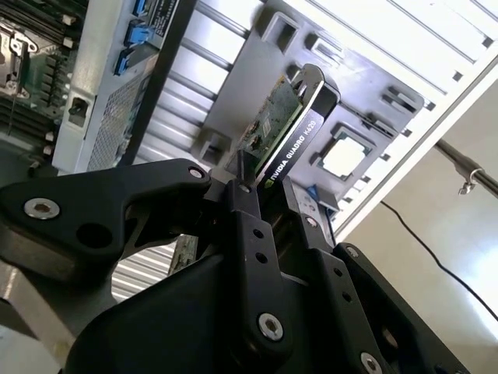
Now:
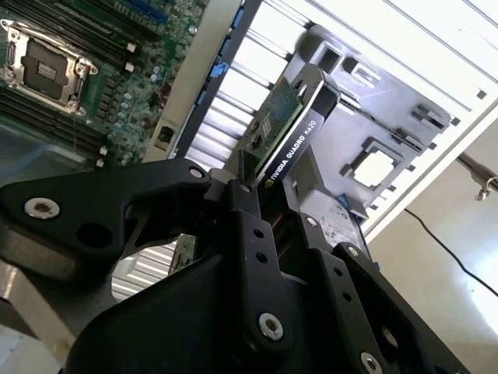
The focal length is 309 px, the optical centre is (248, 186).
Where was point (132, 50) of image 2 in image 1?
[68, 22]
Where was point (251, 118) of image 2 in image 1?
[211, 102]
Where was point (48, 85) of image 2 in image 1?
out of view
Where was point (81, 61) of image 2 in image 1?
[16, 36]
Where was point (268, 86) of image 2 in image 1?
[226, 67]
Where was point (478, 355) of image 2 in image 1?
[473, 356]
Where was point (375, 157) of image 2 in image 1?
[344, 143]
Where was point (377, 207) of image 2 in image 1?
[351, 200]
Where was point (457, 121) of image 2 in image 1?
[433, 105]
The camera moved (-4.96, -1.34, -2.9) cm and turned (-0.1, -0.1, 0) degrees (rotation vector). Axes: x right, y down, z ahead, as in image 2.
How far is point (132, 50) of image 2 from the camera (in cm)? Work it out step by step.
Match in image 1: (68, 22)
Lens distortion: small
Without the rotation = (68, 22) rotated by (0.1, 0.1, 0) degrees = (69, 21)
Shift in x = 69 − 132 = -63 px
Pixels from centre = 69 − 248 = -179 px
Depth = (focal length × move right − pixels from centre × move ahead) / shift = (309 × (-4.96) − (-179) × (-2.9)) / (-63) = (-1532.64 − 519.1) / (-63) = -2051.74 / (-63) = 32.6 cm
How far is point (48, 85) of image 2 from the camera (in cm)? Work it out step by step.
Match in image 1: out of view, so can't triangulate
Depth by eye ≈ 35.5 cm
